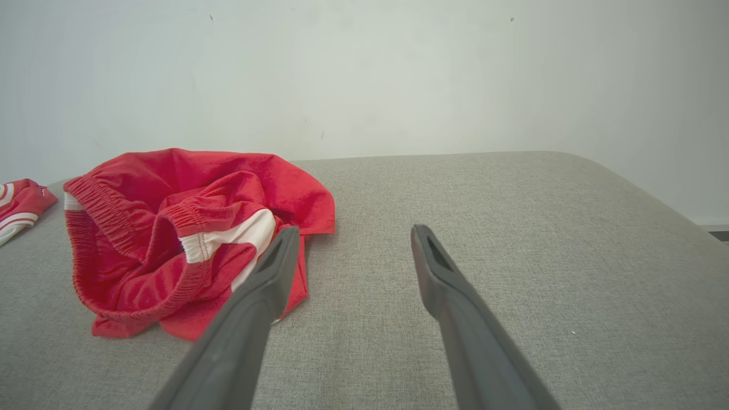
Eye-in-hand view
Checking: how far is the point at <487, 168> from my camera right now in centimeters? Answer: 40.5 centimetres
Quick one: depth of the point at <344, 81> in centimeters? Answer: 57.7 centimetres
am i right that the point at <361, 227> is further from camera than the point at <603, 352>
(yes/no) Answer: yes
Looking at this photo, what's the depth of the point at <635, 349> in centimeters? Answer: 17.9 centimetres
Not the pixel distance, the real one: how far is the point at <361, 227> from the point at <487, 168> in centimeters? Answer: 23.2 centimetres
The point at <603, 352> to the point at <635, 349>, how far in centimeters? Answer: 2.3 centimetres
